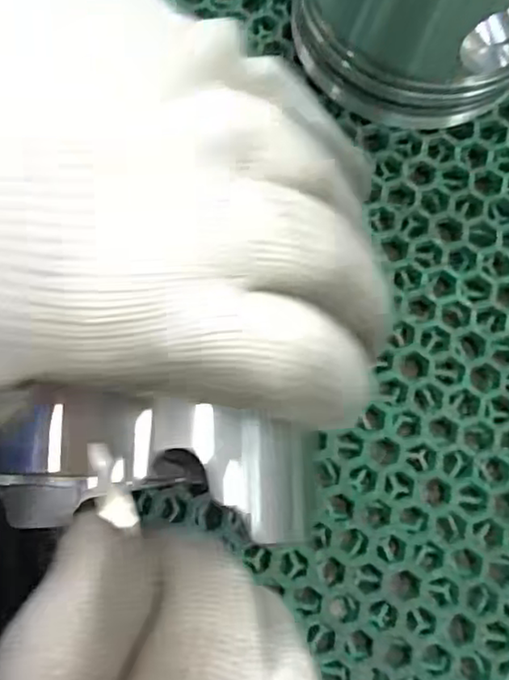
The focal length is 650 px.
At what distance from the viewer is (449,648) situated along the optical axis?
21.1 cm

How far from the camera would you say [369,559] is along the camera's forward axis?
0.703 ft

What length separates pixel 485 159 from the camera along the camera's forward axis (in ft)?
0.820

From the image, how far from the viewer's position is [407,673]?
208 millimetres

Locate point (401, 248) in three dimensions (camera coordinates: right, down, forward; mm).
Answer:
(50, -31, 239)

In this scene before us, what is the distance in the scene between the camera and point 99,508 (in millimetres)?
119

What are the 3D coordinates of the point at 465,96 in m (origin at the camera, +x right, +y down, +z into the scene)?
(0.070, -0.082, 0.233)

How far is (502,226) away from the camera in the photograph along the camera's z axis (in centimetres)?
24.5

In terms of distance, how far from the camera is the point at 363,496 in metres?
0.219

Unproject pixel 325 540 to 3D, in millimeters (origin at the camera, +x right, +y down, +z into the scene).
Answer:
(22, 67, 215)

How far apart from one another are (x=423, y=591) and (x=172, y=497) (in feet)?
0.404

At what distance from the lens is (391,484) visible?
0.728 ft

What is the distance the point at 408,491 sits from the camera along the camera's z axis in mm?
222
